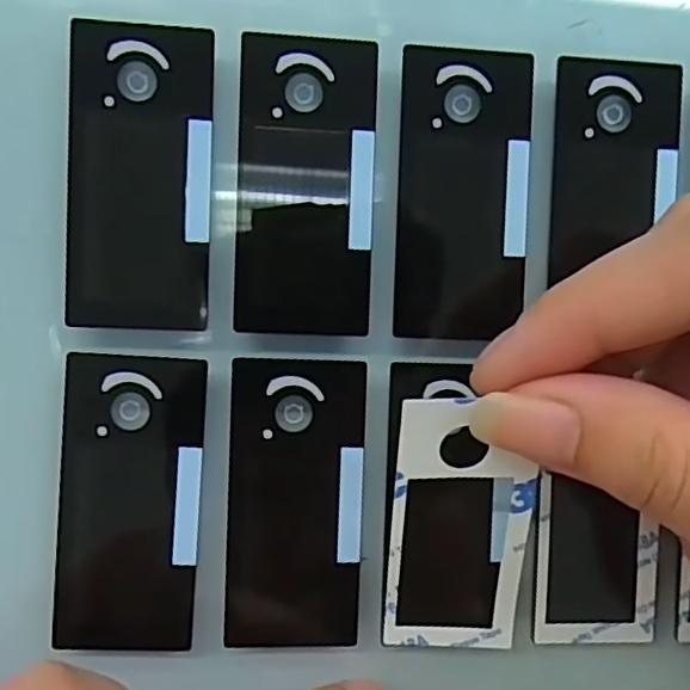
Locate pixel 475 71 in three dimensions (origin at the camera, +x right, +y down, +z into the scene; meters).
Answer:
(0.027, -0.057, 0.150)

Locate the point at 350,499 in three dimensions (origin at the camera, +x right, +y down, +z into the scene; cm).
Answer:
(0.1, 3.2, 15.1)

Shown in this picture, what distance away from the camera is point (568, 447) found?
12.0 cm

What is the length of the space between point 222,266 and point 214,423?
32mm

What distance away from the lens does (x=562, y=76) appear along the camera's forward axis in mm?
152

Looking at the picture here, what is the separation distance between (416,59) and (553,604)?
0.119 meters

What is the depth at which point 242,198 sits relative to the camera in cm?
14.5

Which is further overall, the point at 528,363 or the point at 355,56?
the point at 355,56

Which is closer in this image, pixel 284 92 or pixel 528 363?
pixel 528 363

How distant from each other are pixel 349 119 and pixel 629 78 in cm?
6.1

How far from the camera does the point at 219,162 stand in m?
0.145

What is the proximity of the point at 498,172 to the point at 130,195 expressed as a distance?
0.247 ft

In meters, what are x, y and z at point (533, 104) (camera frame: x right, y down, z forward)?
(0.039, -0.050, 0.151)

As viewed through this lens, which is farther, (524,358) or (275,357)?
(275,357)

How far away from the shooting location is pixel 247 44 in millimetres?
144

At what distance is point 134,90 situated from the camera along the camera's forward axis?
0.467ft

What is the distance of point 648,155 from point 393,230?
57 millimetres

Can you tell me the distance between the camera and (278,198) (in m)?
0.147

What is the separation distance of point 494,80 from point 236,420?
0.088 meters

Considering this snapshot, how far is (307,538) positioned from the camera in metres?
0.150

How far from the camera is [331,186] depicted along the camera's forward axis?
148 millimetres
